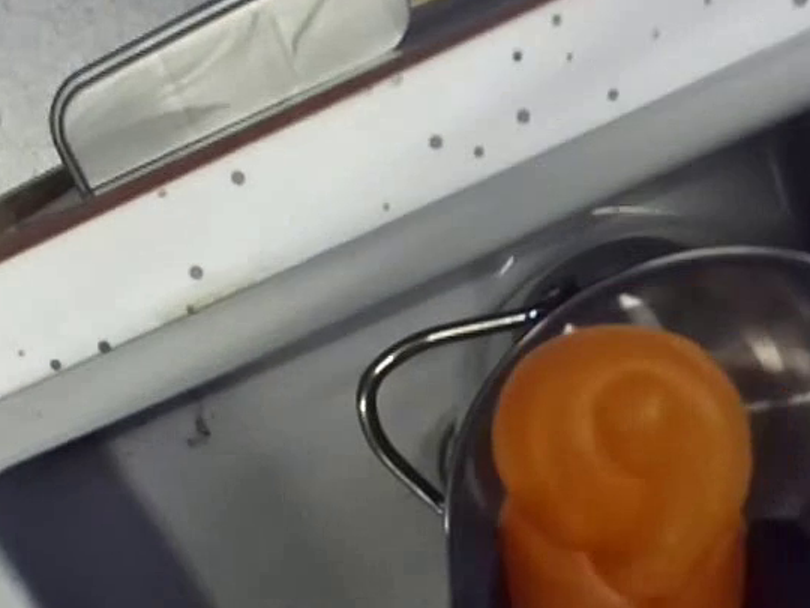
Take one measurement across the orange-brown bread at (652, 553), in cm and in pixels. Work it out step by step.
True size ~ 3.3 cm
Edges: (503, 553), (744, 553)
Apparent size = 744 - 503 = 241 px
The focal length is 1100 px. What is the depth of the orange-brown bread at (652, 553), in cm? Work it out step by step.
Depth = focal length * true size / apparent size = 1100 * 3.3 / 241 = 15.1 cm
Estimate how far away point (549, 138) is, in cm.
23.8
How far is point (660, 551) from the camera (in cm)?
14.4
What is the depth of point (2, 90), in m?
0.874
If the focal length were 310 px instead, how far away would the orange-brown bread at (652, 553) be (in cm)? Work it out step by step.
Depth = focal length * true size / apparent size = 310 * 3.3 / 241 = 4.2 cm
